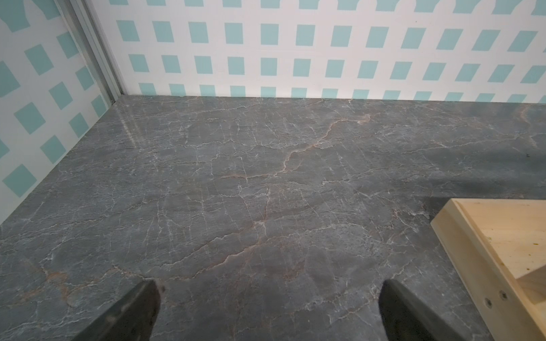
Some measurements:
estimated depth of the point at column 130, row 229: 22.0 centimetres
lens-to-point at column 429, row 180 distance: 28.5 centimetres
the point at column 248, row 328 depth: 17.0 centimetres
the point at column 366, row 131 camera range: 34.8 centimetres
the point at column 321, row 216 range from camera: 24.2 centimetres
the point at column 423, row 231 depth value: 23.3 centimetres
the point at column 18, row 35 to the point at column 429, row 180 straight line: 53.6 centimetres
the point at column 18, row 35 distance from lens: 26.7 centimetres
